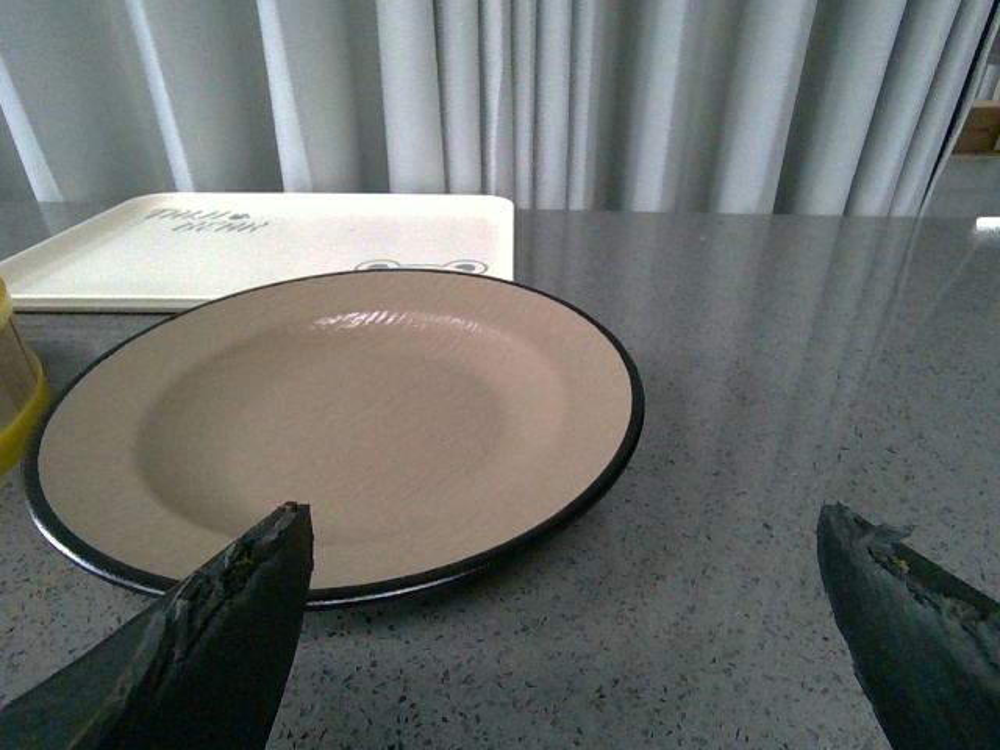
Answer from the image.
### the plate near (449, 414) less than 300 mm from the end effector fingertips
Yes.

